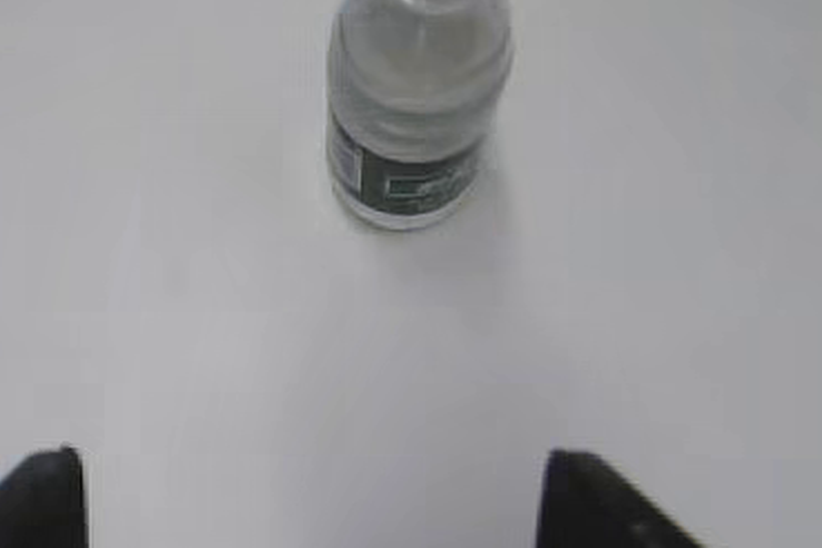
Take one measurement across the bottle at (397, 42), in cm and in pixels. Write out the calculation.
Real span ≈ 5.6 cm
Edges: (333, 22), (507, 77)
Span in pixels = √((507 - 333)² + (77 - 22)²) = 182 px
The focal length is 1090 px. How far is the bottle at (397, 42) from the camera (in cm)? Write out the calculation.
Depth = focal length · real span / span in pixels = 1090 · 5.6 / 182 = 33.5 cm
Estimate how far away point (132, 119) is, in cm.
45.5
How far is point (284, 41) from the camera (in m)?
0.462
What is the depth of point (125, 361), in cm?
42.4
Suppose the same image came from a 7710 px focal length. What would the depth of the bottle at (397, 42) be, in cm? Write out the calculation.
Depth = focal length · real span / span in pixels = 7710 · 5.6 / 182 = 237.2 cm
